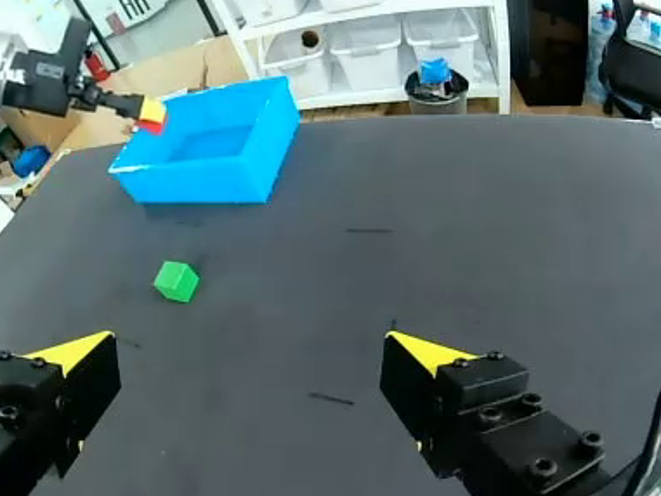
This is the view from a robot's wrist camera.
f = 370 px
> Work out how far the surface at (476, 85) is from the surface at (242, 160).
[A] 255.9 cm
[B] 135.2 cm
B
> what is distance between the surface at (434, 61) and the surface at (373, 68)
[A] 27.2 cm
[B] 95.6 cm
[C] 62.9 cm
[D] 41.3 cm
A
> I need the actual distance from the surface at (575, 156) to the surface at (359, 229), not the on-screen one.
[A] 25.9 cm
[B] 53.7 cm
A
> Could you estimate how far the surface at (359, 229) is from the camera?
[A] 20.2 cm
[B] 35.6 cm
B
